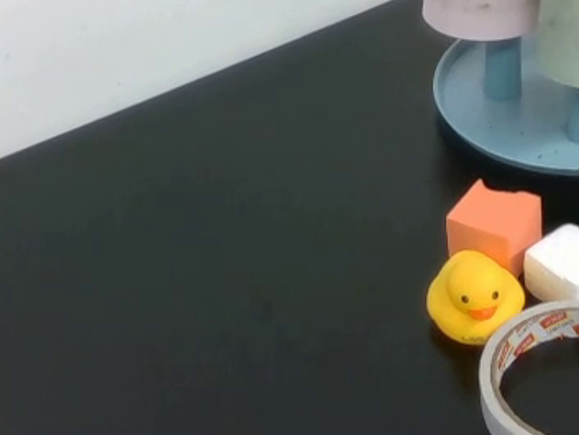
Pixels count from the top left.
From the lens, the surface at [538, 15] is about 22.3 in away.
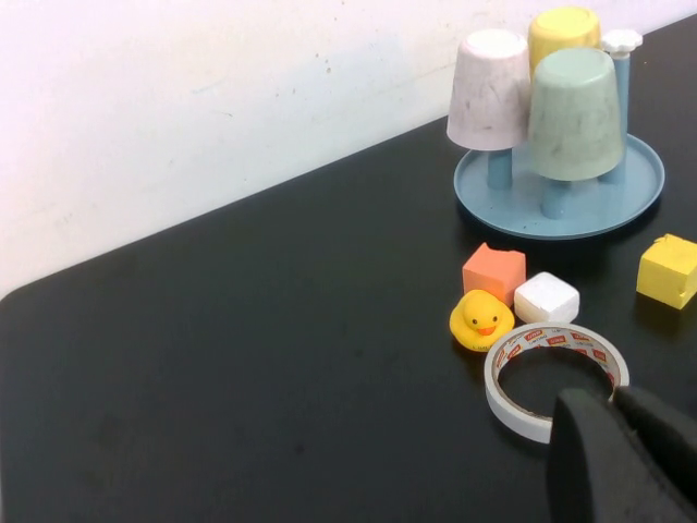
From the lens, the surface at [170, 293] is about 24.5 in away.
